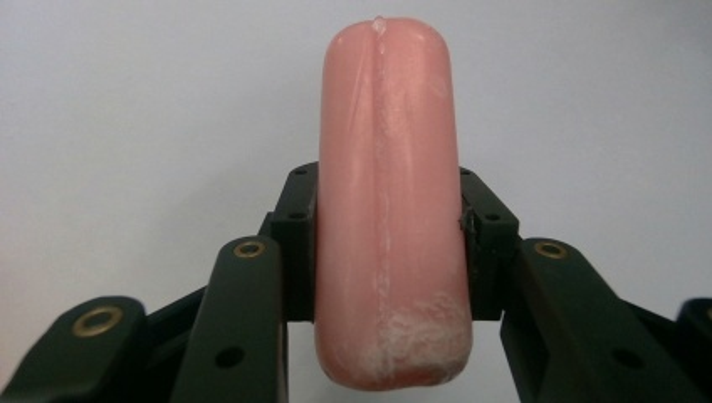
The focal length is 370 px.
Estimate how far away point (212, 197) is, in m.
0.19
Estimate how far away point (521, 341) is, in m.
0.07
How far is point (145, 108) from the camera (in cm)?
20.8
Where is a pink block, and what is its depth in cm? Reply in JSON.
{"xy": [392, 314], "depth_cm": 7.3}
